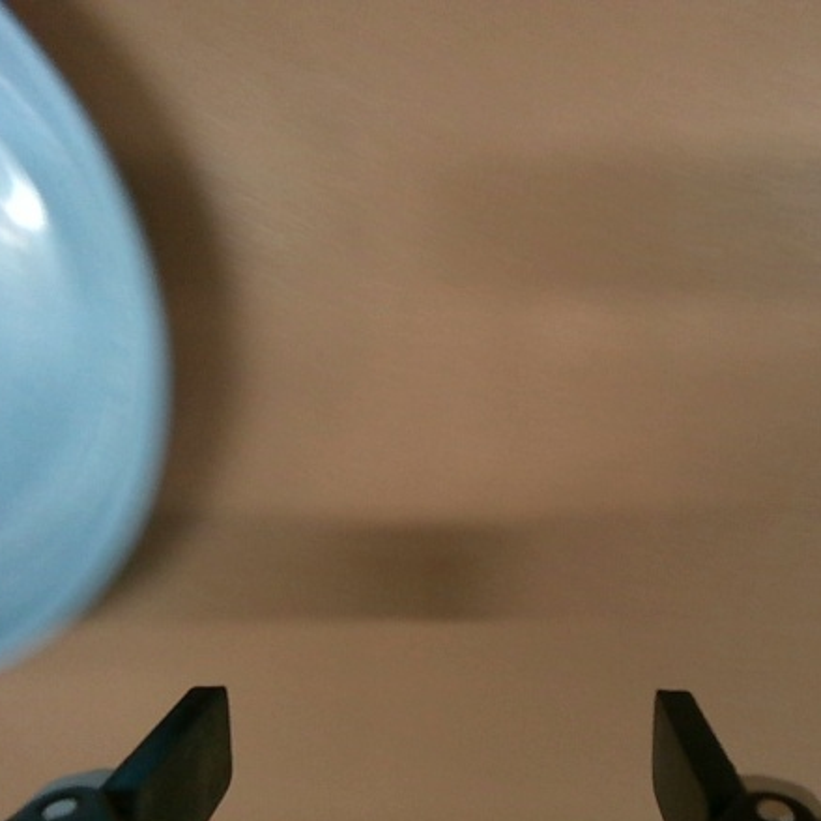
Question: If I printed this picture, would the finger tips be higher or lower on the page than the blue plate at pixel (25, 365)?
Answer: Lower.

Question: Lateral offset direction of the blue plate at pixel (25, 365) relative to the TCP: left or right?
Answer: Left.

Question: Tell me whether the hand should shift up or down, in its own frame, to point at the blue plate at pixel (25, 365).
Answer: Up.

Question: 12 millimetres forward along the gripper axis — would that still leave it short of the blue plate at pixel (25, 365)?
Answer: Yes.

